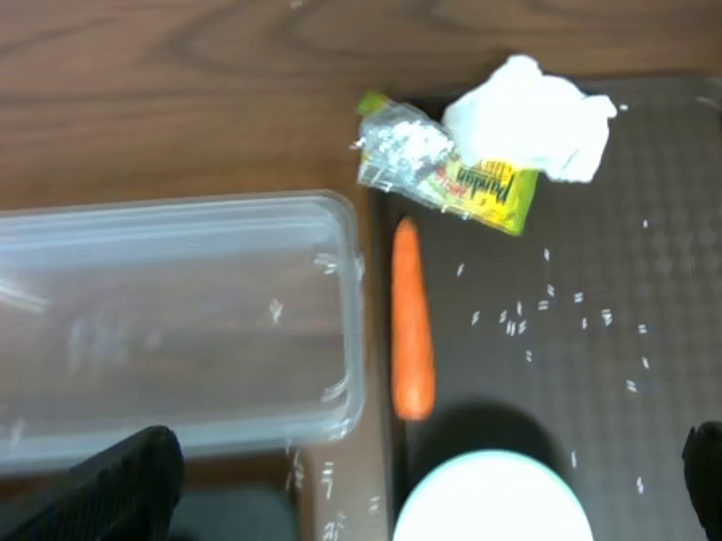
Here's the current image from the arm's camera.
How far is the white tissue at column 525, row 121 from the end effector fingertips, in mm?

Approx. 315 millimeters

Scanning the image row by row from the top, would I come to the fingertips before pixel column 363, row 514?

Yes

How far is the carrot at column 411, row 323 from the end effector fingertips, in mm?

Approx. 257 millimeters

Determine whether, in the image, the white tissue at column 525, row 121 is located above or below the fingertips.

Above

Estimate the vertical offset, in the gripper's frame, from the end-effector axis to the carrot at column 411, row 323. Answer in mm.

Down 118 millimeters

